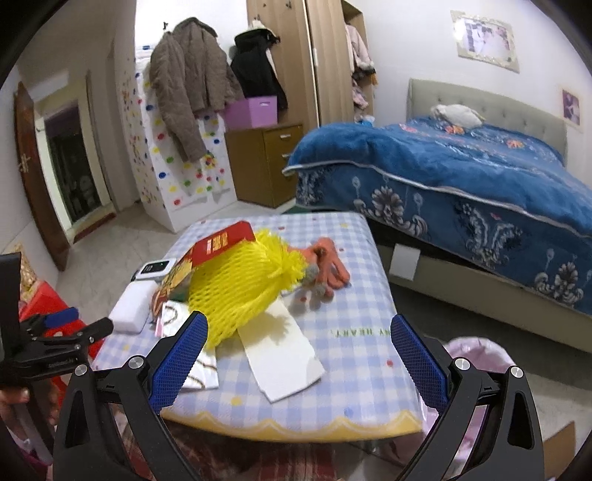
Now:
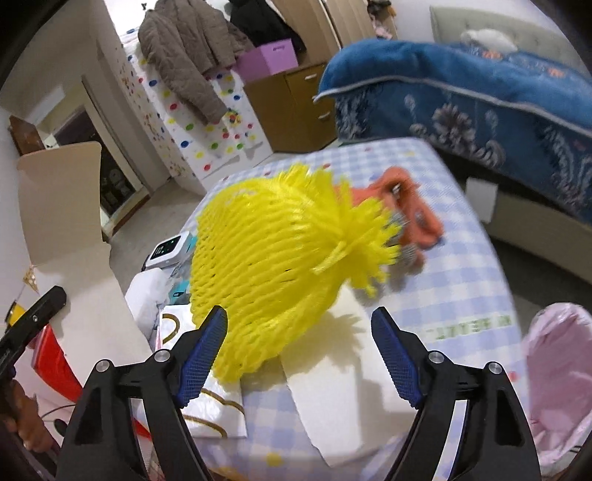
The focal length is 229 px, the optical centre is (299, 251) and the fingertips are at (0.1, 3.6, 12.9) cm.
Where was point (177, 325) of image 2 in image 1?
[176, 315]
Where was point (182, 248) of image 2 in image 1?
[171, 269]
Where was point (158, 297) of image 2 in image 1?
[150, 302]
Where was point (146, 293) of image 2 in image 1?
[143, 297]
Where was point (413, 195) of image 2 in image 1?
[331, 256]
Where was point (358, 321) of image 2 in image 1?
[287, 319]
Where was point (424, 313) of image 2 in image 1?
[329, 322]
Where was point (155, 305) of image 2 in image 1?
[148, 307]
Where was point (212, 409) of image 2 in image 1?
[197, 369]
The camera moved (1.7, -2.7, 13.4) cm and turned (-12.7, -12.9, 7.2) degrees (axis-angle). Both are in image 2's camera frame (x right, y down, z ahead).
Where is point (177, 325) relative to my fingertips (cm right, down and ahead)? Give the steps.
Same point in image 1: (176, 315)
Lens distortion: significant, but it mostly cancels in the depth
With the camera's turn undone = (176, 315) rotated by (12.7, 12.9, -7.2) degrees = (244, 270)
Shift in x = 244 - 177 = 67 px
Pixels from centre = 244 - 299 = -55 px
Depth = (focal length * move right - pixels from centre * move ahead) / shift = (229 * 1.7 - (-55) * 13.4) / 67 = (389.3 - (-737)) / 67 = 1126.3 / 67 = 16.8 cm
Right of the camera ~ -10.3 cm
Down from the camera ~ 6.4 cm
Offset = (right, down, depth) - fingertips = (-10.3, 6.4, 16.8) - (0.1, 3.6, 12.9) = (-10.4, 2.8, 3.9) cm
Between the fingers? no
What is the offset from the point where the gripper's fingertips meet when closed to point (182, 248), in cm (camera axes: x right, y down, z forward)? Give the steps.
Same point in image 1: (171, 269)
Lens distortion: too large to triangulate
Depth by eye ~ 30.3 cm
Right of the camera ~ -17.1 cm
Down from the camera ~ -0.5 cm
Offset = (right, down, depth) - fingertips = (-17.1, -0.5, 30.3) - (0.1, 3.6, 12.9) = (-17.2, -4.1, 17.4) cm
Between the fingers? no
